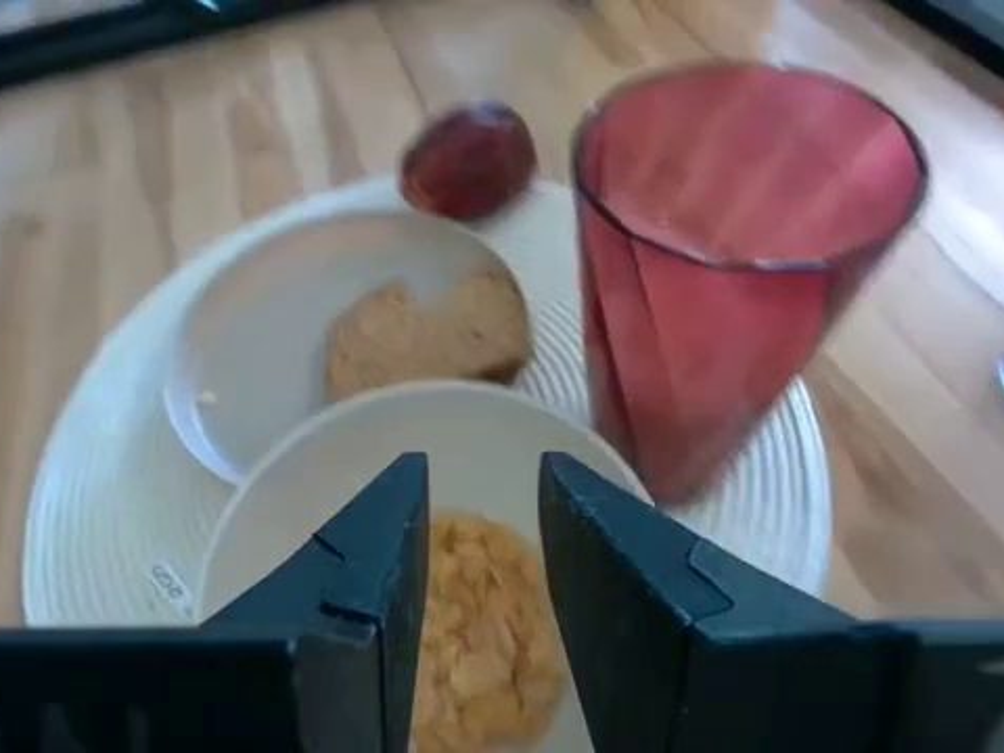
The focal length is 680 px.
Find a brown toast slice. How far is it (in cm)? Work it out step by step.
Position in the image: (402, 341)
Opposite edges: (329, 342), (527, 320)
Apparent size = sqrt((527 - 329)^2 + (342 - 320)^2) = 199 px
Actual size ≈ 10.4 cm
Depth = focal length * actual size / apparent size = 680 * 10.4 / 199 = 35.5 cm
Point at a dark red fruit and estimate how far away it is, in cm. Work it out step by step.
Position in the image: (467, 166)
Opposite edges: (414, 204), (523, 122)
Apparent size = sqrt((523 - 414)^2 + (204 - 122)^2) = 136 px
Actual size ≈ 7.6 cm
Depth = focal length * actual size / apparent size = 680 * 7.6 / 136 = 38.0 cm
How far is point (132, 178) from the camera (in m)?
0.484
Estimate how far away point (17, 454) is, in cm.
34.9
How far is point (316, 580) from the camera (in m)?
0.066
